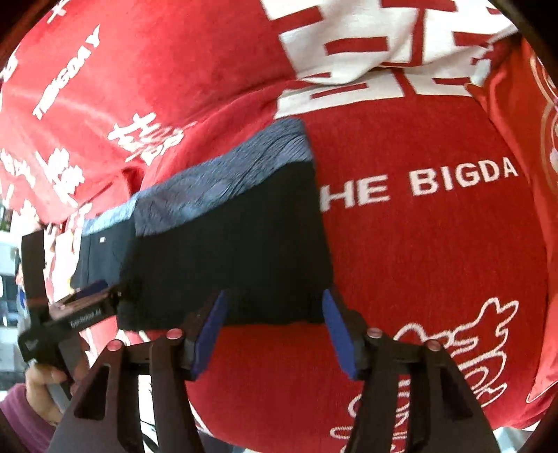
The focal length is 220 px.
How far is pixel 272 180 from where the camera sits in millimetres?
157

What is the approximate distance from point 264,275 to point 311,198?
0.207 ft

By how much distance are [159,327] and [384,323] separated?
0.231 metres

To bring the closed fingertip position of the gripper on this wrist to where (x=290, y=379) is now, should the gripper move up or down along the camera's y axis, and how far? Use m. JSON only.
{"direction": "down", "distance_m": 0.092}

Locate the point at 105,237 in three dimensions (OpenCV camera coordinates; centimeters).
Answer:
(-33.8, 0.3, 32.6)

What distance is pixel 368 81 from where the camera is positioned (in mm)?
200

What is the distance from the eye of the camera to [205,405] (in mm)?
189

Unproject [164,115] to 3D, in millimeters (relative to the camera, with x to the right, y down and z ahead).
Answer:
(-166, -179, 251)

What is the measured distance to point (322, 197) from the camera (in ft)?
0.615

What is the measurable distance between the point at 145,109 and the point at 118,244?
22.9 cm

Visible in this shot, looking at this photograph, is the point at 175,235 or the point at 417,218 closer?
the point at 417,218

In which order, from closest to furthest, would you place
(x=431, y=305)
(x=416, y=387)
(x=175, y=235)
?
(x=416, y=387), (x=431, y=305), (x=175, y=235)

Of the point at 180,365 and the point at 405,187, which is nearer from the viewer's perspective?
the point at 180,365

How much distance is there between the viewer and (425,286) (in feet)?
0.444

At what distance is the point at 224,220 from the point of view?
177mm

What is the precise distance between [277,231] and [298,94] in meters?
0.197

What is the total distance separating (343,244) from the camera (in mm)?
170

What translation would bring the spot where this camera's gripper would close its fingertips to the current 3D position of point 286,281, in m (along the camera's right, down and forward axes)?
(0.005, -0.007, 0.009)

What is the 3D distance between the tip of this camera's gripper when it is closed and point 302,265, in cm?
2.4

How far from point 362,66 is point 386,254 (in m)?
0.215

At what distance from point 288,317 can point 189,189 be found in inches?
6.34

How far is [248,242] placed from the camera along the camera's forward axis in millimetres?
163

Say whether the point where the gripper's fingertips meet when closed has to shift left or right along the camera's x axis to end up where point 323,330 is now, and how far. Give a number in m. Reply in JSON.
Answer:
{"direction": "right", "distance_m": 0.037}

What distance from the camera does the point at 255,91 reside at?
9.03 inches

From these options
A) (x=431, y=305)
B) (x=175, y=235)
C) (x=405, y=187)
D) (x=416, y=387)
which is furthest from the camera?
(x=175, y=235)

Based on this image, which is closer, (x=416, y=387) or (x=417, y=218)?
(x=416, y=387)

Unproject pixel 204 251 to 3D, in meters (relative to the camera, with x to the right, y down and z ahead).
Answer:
(-0.063, 0.014, 0.181)
